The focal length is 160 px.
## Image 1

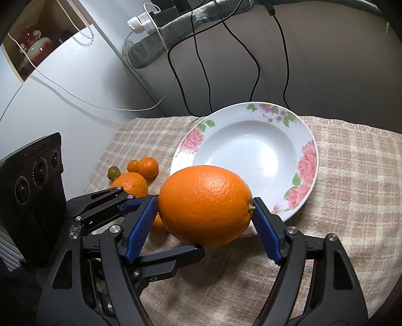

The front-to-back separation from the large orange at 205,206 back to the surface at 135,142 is 272 millimeters.
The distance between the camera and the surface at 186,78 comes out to 400 millimeters.
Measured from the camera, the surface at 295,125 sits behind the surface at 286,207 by 40 millimeters.
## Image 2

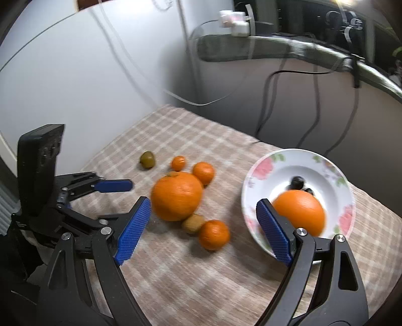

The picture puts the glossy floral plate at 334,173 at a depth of 179 millimeters.
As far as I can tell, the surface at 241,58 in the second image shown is 325 millimeters from the camera.
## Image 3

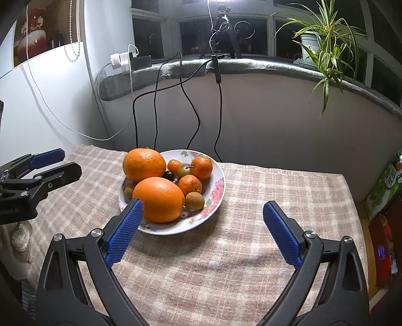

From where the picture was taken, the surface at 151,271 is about 157 millimeters away.
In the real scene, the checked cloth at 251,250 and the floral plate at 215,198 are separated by 92 millimeters, point to point.
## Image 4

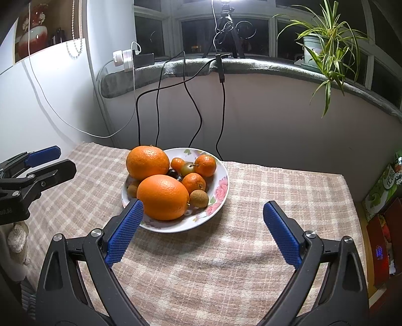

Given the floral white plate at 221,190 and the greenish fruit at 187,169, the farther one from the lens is the greenish fruit.
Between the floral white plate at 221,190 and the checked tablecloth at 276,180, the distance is 118 millimeters.
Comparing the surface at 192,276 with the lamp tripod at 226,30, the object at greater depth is the lamp tripod at 226,30.
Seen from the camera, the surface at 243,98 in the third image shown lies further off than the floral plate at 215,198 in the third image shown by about 132 millimeters.
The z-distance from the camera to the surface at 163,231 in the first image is 189 millimeters.
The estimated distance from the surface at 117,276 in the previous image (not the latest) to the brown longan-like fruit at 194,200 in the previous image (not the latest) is 165 millimeters.
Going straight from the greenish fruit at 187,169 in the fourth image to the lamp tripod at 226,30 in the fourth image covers 373 millimeters.
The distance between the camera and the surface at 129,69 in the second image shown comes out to 335 millimeters.
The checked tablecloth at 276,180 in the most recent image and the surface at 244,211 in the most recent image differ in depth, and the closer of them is the surface at 244,211 in the most recent image.
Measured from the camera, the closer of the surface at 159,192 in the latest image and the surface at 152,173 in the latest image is the surface at 159,192 in the latest image.
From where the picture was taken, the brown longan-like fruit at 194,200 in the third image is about 205 millimeters away.
